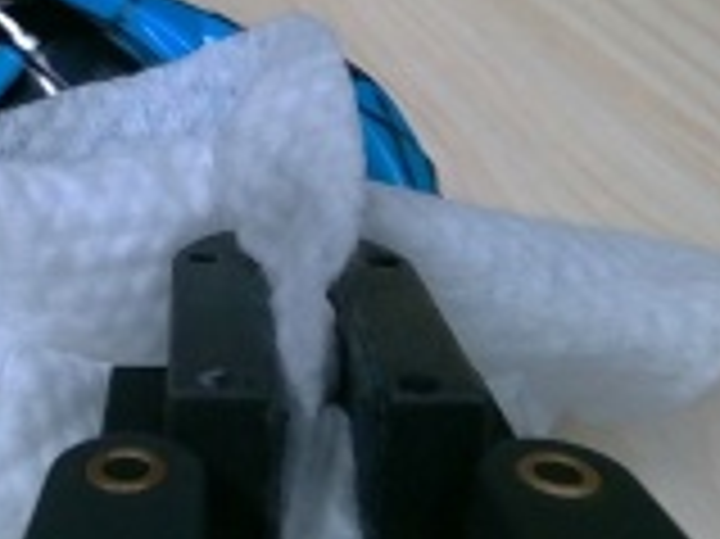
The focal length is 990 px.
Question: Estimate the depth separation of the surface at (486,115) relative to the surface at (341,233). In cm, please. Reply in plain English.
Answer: Subtracting the depth of the surface at (341,233) from that of the surface at (486,115) gives 6.4 cm.

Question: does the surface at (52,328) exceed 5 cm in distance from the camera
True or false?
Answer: true

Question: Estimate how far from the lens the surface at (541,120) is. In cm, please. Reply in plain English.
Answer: Along the camera's viewing axis, the surface at (541,120) is 16.1 cm out.

